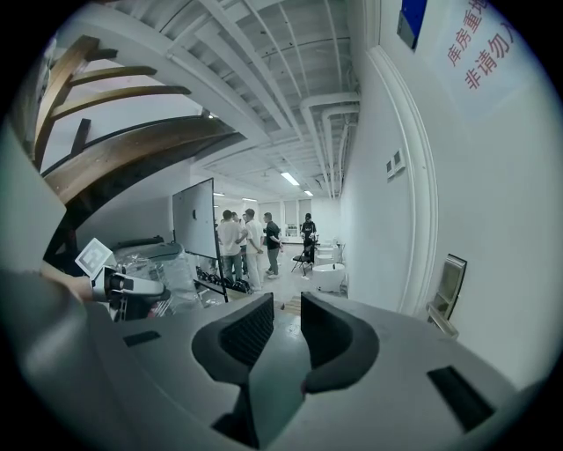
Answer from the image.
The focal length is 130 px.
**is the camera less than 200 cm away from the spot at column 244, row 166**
No.

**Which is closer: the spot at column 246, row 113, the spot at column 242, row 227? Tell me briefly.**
The spot at column 246, row 113 sits closer.

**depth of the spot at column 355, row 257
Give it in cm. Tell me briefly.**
The spot at column 355, row 257 sits about 180 cm away.

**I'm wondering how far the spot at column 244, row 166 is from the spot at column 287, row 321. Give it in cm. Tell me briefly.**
That's roughly 323 cm.

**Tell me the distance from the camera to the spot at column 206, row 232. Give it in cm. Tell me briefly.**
About 140 cm from the camera.

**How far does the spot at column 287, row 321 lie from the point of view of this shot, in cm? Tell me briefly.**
The depth is 145 cm.

